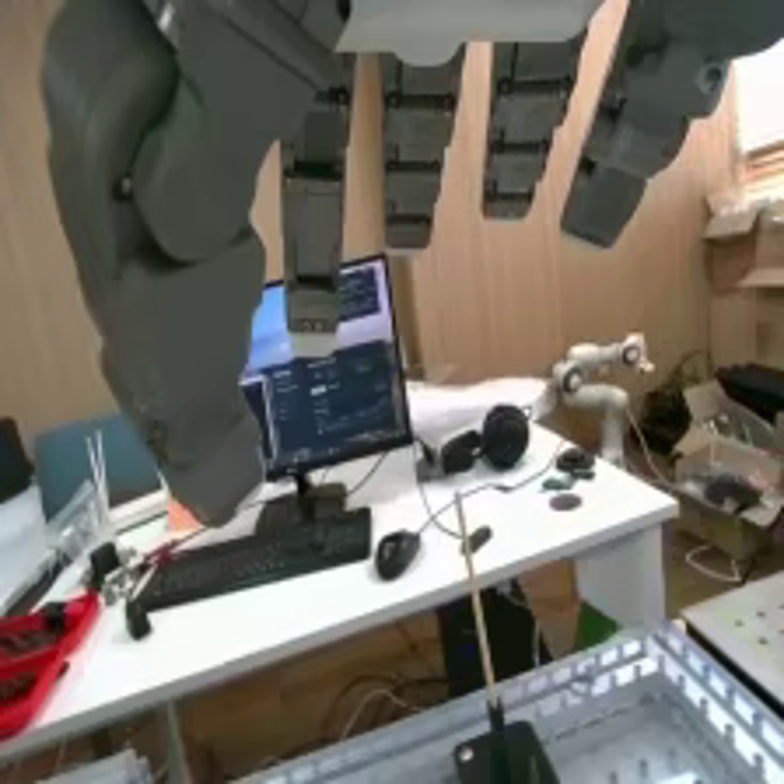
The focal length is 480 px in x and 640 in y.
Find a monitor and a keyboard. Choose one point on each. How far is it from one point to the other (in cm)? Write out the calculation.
Monitor: pixel (348, 404), depth: about 104.5 cm
Keyboard: pixel (348, 537), depth: about 90.2 cm
Gap across the image: about 18.6 cm
Depth gap = 104.5 - 90.2 = 14.3 cm
Total distance = sqrt(gap across the image^2 + depth gap^2) = sqrt(18.6^2 + 14.3^2) = 23.5 cm
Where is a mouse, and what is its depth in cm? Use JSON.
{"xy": [397, 551], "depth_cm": 79.1}
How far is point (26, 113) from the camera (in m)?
2.434
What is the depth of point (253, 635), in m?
0.720
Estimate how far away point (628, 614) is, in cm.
81.6
